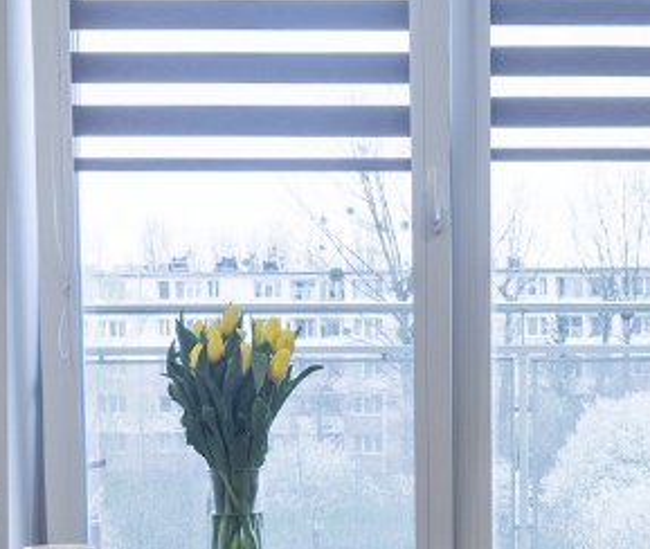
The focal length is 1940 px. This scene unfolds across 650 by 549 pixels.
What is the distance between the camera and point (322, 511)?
485cm

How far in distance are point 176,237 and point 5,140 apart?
19.6 inches

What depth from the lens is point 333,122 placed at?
190 inches

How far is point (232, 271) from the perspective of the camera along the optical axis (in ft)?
15.9

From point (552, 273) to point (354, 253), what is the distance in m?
0.50

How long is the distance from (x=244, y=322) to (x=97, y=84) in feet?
2.31

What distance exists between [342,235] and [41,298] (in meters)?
0.77

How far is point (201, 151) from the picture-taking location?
15.8 ft

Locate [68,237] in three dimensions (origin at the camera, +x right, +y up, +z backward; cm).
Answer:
(-64, 9, -482)

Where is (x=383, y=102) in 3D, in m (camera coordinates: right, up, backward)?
(0.15, 0.43, -4.84)

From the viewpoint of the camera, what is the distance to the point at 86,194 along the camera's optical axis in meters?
4.85

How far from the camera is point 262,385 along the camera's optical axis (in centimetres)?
338

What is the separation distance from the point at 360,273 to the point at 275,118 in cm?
44

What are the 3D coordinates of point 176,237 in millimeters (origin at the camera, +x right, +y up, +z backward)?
(-372, 93, -4842)

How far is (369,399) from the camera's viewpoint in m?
4.85

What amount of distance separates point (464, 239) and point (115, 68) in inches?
38.2

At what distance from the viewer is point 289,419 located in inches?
191

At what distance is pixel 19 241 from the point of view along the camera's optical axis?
4754mm
